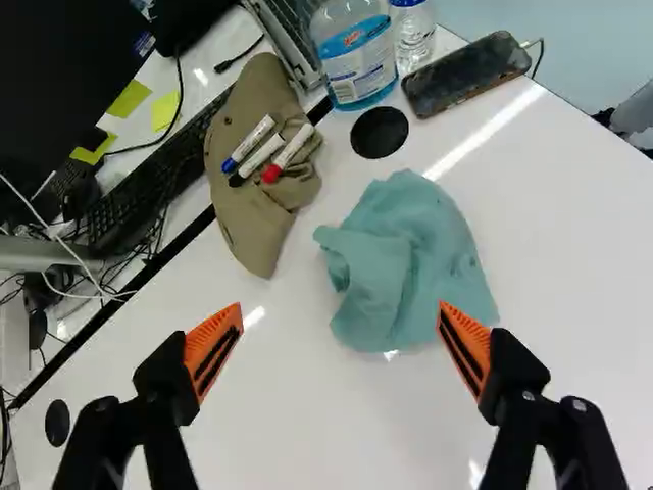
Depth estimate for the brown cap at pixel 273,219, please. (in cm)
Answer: Estimated at 37.6 centimetres.
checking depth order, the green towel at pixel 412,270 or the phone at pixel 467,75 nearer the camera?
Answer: The green towel is in front.
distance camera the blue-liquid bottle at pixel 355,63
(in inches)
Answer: The depth is 12.6 inches.
